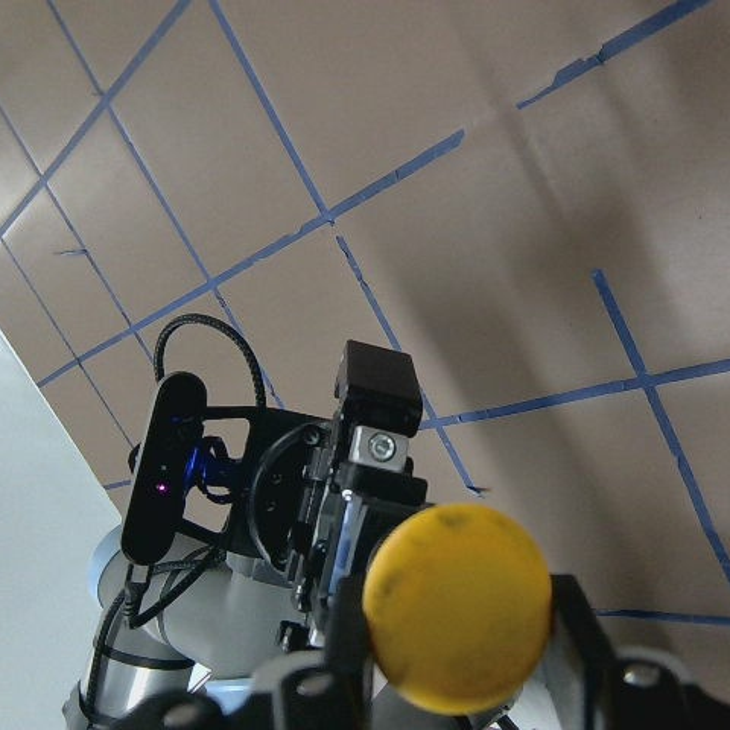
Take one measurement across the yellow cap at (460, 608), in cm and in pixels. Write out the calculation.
True span ≈ 3.8 cm
Edge pixels: (368, 631), (551, 587)
Apparent span = √((551 - 368)² + (631 - 587)²) = 188 px
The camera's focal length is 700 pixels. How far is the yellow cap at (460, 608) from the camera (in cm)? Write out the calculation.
Depth = focal length · true span / apparent span = 700 · 3.8 / 188 = 14.1 cm
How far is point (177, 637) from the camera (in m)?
0.444
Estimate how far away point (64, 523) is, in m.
1.352
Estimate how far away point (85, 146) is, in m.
0.880
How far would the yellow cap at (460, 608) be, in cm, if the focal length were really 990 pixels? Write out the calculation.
Depth = focal length · true span / apparent span = 990 · 3.8 / 188 = 20.0 cm
